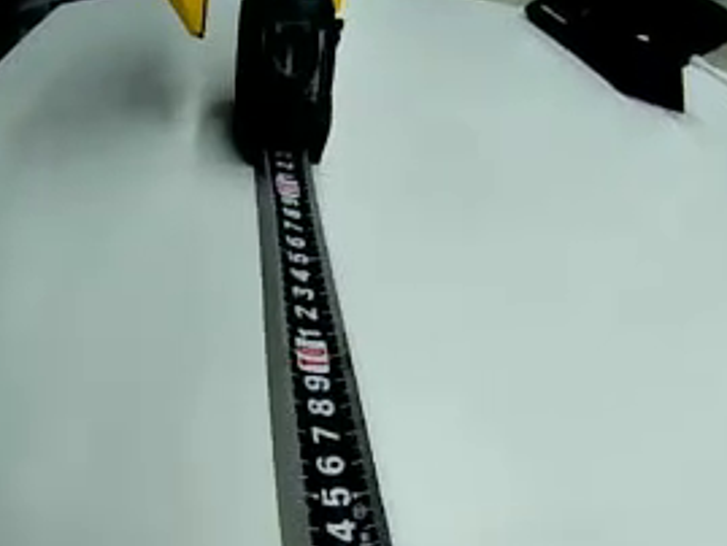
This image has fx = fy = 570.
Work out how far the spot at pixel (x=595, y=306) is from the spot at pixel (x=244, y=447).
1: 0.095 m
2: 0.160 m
2
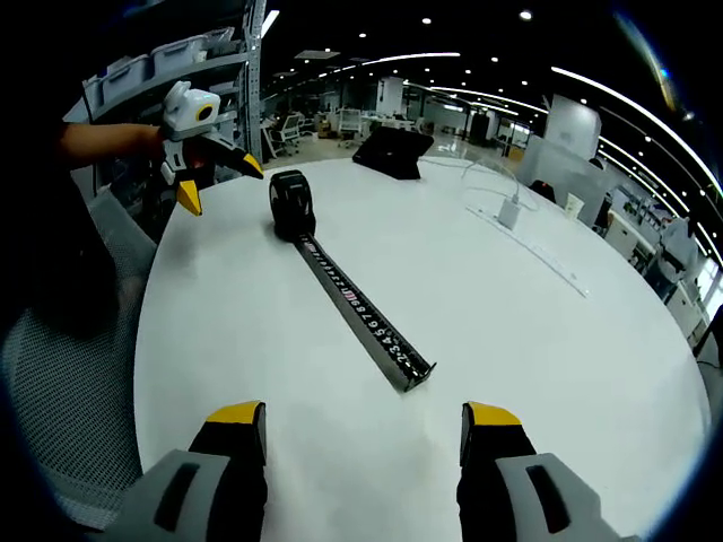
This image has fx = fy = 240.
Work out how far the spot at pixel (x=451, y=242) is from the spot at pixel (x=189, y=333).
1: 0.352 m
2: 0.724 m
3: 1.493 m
1
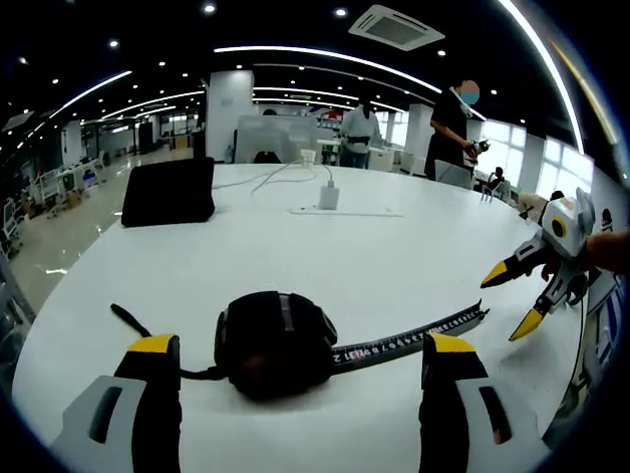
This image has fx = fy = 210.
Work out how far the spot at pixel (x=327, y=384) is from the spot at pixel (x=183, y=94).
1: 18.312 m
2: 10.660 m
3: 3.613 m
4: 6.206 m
4
